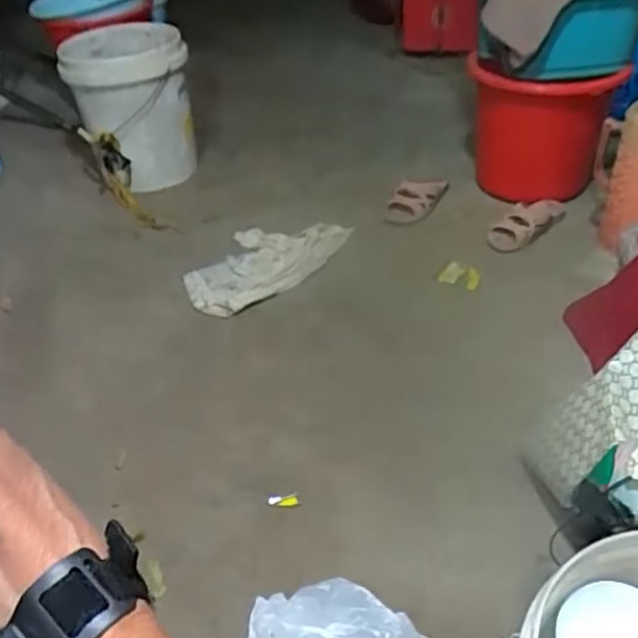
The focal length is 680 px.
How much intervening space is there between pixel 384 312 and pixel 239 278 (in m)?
0.30

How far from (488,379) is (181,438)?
48.9 centimetres

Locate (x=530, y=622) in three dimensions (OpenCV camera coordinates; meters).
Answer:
(0.167, 0.240, 0.531)

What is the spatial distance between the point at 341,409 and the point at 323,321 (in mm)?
189

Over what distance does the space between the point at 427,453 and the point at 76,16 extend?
4.956 ft

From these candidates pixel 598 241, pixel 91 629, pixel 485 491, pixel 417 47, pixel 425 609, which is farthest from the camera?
pixel 417 47

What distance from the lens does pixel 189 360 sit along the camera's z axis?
1137 mm

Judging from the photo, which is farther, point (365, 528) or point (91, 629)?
point (365, 528)

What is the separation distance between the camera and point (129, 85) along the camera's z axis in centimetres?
144.8

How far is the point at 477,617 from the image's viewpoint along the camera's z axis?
0.79 metres

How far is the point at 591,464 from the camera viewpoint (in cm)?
74.7

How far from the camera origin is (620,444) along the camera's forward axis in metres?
0.70

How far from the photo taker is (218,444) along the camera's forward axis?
100.2 centimetres

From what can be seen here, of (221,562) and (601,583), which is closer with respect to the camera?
(601,583)

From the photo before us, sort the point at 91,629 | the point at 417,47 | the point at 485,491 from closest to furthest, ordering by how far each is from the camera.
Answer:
the point at 91,629 < the point at 485,491 < the point at 417,47

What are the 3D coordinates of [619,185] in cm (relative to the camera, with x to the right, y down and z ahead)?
(50.1, -22.2, 112.4)

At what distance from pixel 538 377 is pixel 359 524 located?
0.38 meters

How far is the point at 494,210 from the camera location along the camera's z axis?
54.21 inches

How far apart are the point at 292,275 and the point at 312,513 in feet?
1.69

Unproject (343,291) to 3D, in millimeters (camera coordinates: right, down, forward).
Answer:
(46, -49, 1237)

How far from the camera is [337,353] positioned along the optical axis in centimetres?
111.6

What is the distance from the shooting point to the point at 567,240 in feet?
4.17

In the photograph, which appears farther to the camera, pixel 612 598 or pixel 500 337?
pixel 500 337
